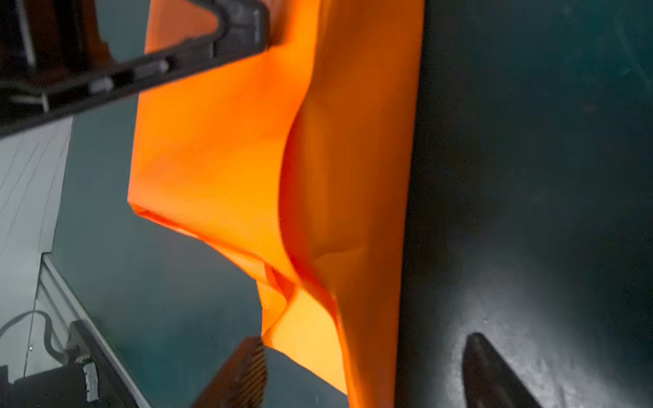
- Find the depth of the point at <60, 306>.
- Approx. 51.8cm
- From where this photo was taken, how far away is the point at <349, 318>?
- Approx. 12.6cm
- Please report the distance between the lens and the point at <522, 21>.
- Approx. 13.4cm
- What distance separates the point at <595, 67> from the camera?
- Approx. 11.9cm
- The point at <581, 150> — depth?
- Approx. 12.3cm
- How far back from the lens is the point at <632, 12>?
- Approx. 11.1cm
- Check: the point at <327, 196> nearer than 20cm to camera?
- Yes
